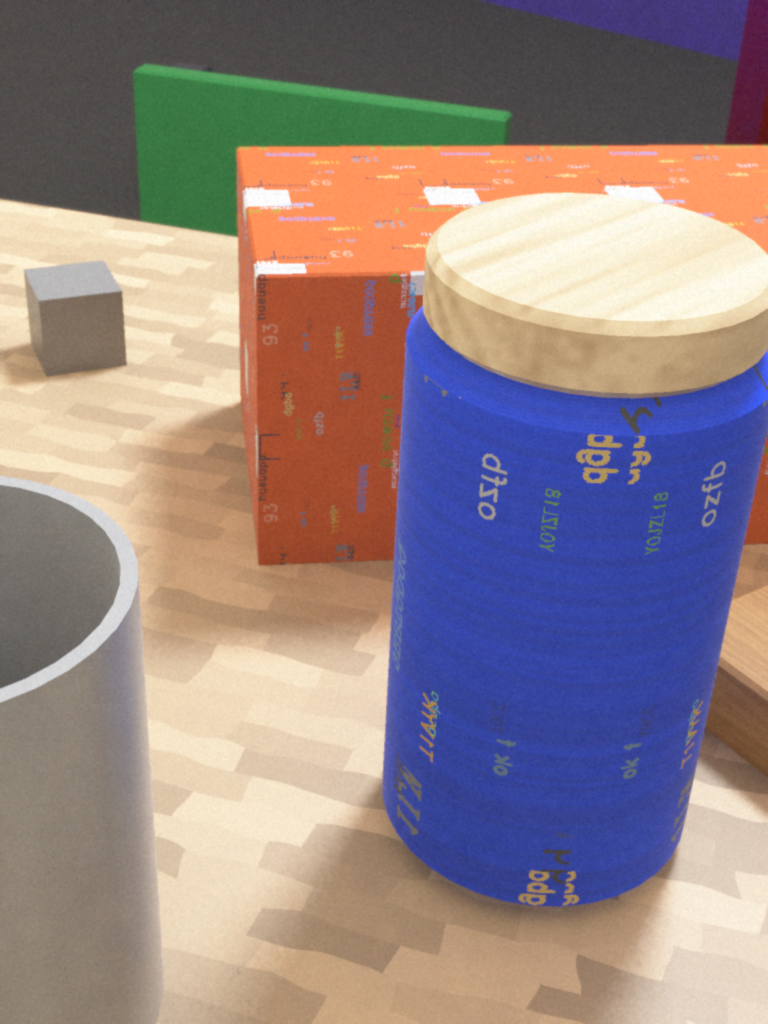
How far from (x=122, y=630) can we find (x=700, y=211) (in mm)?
271

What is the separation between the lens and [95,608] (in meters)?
0.272

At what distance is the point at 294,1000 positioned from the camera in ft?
0.979

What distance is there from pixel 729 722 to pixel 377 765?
0.092 meters

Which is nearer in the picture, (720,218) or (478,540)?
(478,540)

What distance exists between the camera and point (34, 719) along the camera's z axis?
0.221m

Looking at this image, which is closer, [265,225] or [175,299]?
[265,225]

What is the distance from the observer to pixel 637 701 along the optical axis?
11.29 inches

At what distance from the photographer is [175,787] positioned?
0.351 metres

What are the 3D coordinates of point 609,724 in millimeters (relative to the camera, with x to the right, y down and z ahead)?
(46, 43, 288)

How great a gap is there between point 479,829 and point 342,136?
63.41 inches

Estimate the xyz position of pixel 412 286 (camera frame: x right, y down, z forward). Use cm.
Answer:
(0.8, -6.2, 39.0)

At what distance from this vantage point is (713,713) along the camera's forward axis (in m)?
0.371

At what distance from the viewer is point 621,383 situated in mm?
249

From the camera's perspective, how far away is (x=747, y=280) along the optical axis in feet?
0.860

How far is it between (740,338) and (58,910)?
15.6 cm

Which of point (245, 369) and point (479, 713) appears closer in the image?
point (479, 713)
